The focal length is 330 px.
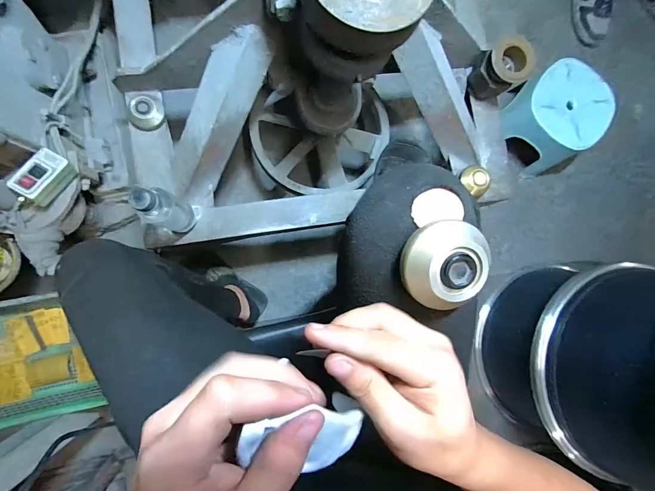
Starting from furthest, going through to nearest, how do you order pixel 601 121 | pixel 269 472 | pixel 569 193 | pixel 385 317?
pixel 569 193, pixel 601 121, pixel 385 317, pixel 269 472

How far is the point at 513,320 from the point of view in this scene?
978mm

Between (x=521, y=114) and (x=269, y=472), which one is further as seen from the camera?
(x=521, y=114)

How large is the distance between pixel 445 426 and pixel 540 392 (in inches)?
27.73

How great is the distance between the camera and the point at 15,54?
0.520 metres

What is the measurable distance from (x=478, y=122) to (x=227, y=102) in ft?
1.667

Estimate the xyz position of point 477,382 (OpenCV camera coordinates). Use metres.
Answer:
(0.430, 0.392, 0.957)

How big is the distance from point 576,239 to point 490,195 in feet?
1.563

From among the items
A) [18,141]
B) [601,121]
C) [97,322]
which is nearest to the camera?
[97,322]

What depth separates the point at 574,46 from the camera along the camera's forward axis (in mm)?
1034

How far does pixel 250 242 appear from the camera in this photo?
89.8cm

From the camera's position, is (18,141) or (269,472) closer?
(269,472)

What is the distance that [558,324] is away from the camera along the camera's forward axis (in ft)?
2.368

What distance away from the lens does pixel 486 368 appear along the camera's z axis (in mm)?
942

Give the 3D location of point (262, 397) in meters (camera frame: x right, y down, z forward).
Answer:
(-0.029, 0.068, 0.150)

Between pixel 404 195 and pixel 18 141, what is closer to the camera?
pixel 404 195

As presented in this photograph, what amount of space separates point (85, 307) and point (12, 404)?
1.286 feet

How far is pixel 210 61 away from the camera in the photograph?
544 millimetres

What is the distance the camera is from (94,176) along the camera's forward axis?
633mm

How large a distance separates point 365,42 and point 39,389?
83.8cm

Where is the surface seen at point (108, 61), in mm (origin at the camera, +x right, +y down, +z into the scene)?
(-477, -403, 728)

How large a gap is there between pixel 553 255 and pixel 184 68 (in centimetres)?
104.2

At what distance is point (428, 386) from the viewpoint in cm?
19.9
